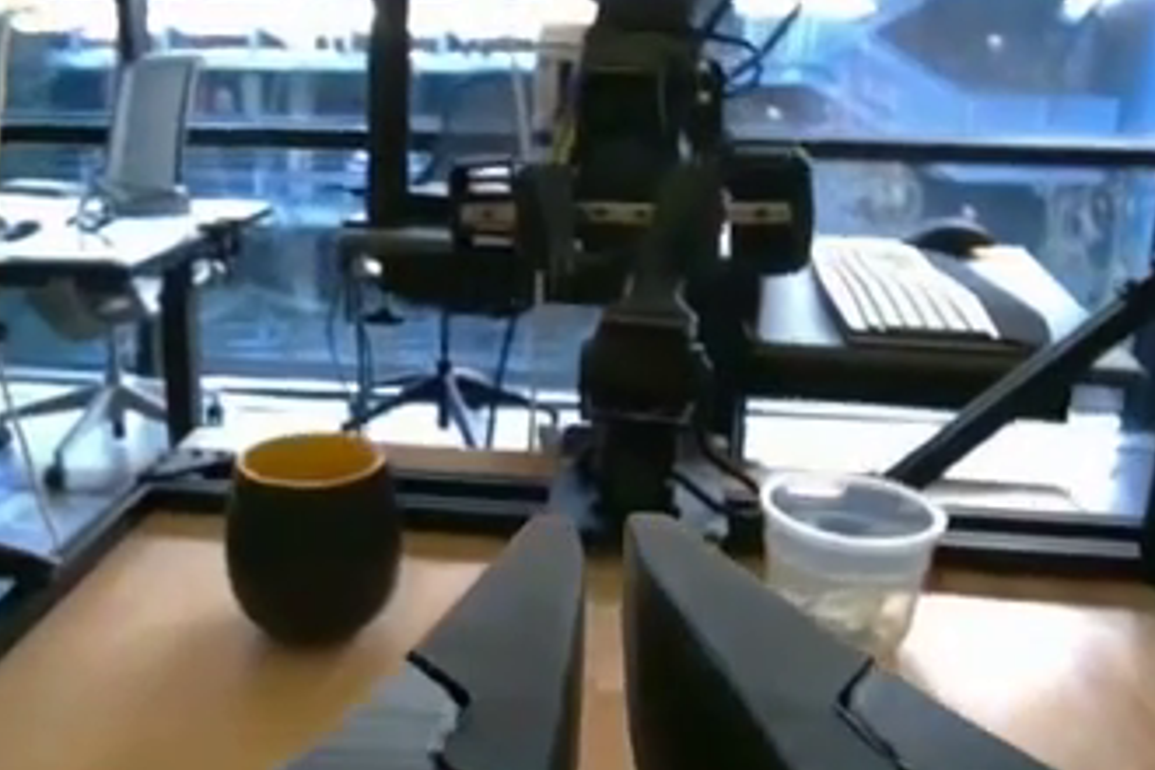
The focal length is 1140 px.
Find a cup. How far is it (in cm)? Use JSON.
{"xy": [309, 544], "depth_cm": 63.8}
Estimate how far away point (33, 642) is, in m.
0.67
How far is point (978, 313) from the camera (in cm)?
112.0
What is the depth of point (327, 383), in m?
3.61
